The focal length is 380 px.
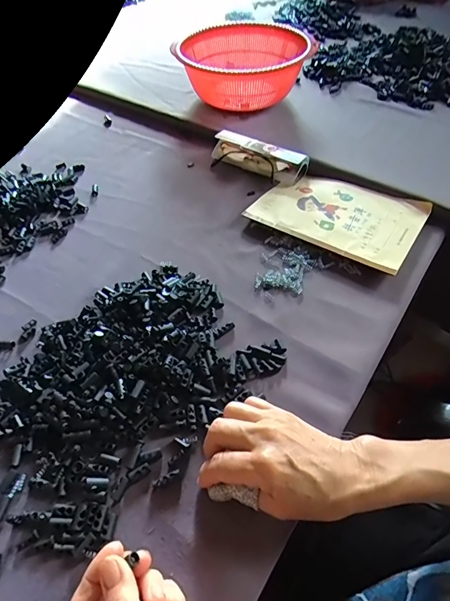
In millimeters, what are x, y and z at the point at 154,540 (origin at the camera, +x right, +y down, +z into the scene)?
(-55, 187, 295)

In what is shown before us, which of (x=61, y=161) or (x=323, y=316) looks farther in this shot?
(x=61, y=161)

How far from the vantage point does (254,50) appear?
76.0 cm

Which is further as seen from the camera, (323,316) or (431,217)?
(431,217)

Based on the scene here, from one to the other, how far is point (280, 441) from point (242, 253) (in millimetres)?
272

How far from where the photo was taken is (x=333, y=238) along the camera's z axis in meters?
0.478

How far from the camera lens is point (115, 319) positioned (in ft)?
1.336

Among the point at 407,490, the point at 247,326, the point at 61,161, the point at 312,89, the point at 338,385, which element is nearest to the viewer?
the point at 407,490

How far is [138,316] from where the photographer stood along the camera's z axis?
1.323ft

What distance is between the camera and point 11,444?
34.0 centimetres

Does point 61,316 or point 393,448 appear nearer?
point 393,448

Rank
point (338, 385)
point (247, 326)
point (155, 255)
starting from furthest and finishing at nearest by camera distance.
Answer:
1. point (155, 255)
2. point (247, 326)
3. point (338, 385)

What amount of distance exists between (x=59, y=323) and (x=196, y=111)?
0.505 meters

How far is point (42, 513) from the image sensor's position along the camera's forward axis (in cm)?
30.3

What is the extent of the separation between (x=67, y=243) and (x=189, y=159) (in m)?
0.255

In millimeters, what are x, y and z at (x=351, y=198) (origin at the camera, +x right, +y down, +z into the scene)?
(177, -142, 530)

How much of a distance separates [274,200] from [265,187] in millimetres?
46

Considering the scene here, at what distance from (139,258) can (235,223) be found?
0.138m

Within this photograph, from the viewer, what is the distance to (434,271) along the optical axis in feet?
1.944

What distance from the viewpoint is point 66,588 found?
0.279 m

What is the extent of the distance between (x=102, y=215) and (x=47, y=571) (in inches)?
16.87

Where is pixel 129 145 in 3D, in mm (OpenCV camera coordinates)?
(-170, -276, 675)

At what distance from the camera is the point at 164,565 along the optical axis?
0.929 ft
